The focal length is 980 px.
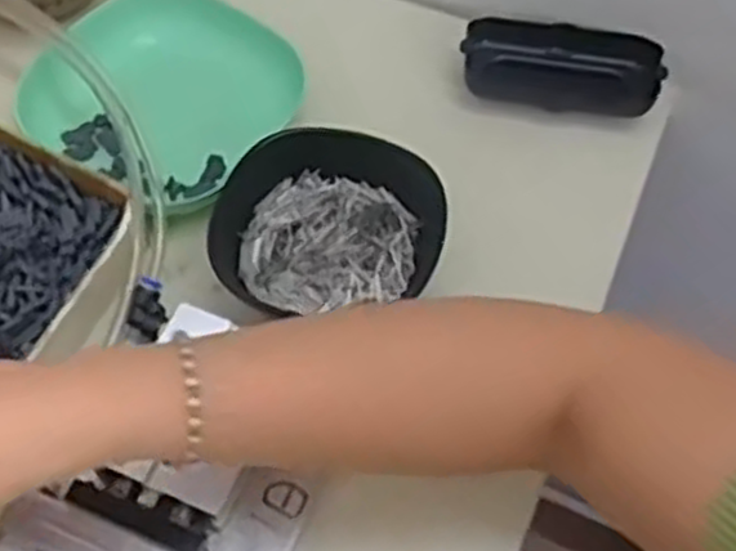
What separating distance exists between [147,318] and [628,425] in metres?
0.223

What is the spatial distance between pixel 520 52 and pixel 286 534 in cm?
30.3

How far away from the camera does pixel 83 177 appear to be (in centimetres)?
48.0

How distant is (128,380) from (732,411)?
20.3 cm

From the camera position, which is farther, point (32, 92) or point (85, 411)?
point (32, 92)

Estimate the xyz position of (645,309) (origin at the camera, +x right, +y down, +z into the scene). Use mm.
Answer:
(193, 23, 702)

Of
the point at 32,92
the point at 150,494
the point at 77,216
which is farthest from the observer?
the point at 32,92

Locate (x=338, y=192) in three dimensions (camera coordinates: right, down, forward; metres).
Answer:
(-0.015, -0.043, 0.501)

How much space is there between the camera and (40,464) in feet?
1.067

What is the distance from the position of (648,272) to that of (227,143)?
31.6 cm

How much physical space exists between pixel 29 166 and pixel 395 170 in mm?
185

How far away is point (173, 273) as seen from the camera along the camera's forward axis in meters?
0.503

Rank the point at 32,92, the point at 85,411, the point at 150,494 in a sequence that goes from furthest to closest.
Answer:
the point at 32,92
the point at 150,494
the point at 85,411

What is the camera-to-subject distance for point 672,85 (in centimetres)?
54.7

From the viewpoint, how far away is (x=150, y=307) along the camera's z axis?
456 millimetres

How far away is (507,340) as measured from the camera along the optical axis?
14.63 inches

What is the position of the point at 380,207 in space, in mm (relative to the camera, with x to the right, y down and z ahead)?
(6, -34, 492)

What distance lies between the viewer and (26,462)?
32.3cm

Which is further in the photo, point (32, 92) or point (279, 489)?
point (32, 92)

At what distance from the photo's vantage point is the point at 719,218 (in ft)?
1.931

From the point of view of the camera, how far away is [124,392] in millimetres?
336

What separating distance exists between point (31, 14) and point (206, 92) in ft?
0.331

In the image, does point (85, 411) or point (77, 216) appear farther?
point (77, 216)
